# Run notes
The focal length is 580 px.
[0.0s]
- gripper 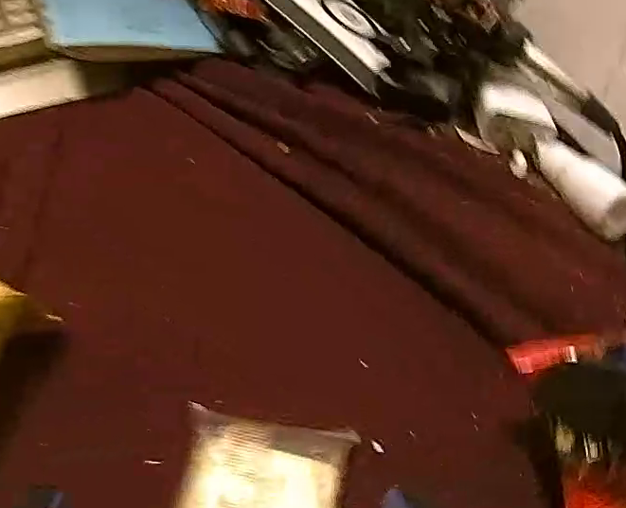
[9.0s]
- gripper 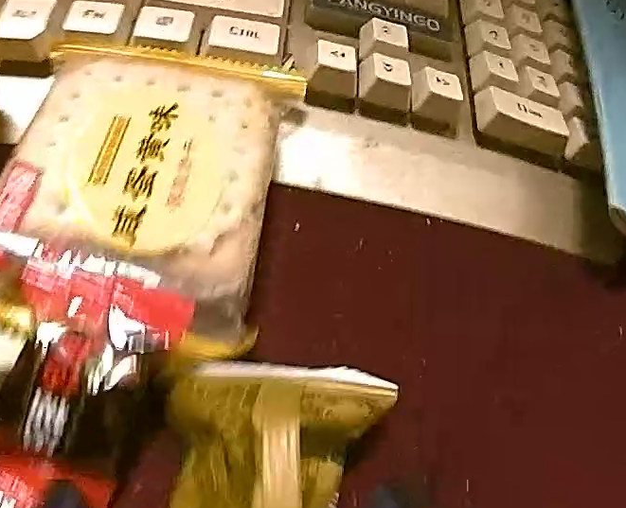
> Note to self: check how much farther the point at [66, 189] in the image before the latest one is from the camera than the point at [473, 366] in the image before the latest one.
3 centimeters
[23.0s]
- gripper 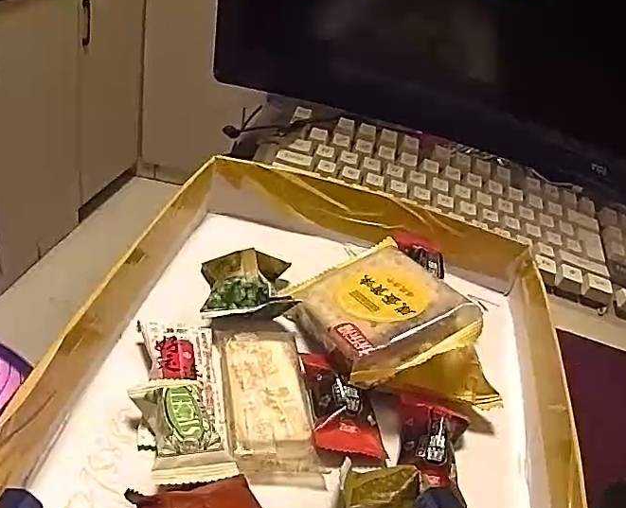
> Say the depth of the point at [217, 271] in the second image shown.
13 centimeters
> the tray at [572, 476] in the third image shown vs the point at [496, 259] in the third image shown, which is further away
the point at [496, 259] in the third image shown
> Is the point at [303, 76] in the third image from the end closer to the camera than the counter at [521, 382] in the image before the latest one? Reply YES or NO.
NO
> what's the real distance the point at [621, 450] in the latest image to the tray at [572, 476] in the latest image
11 centimeters
